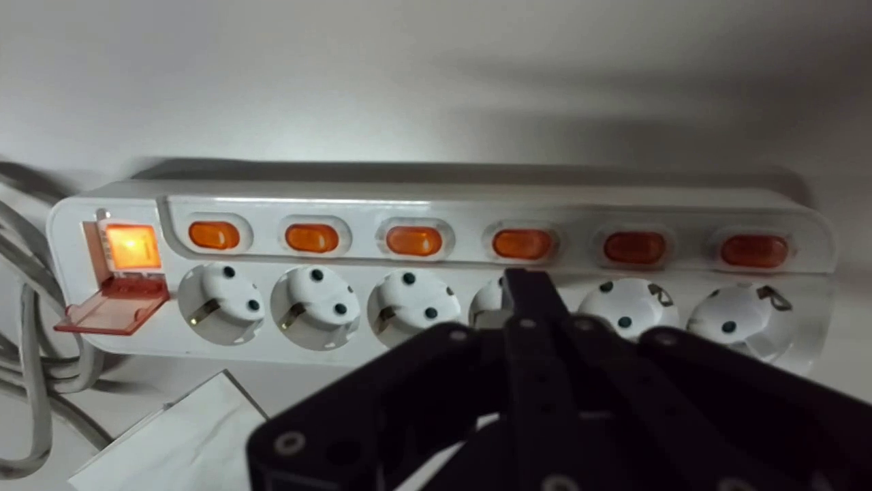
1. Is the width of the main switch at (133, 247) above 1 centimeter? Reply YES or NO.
YES
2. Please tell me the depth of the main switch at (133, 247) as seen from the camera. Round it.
21 centimeters
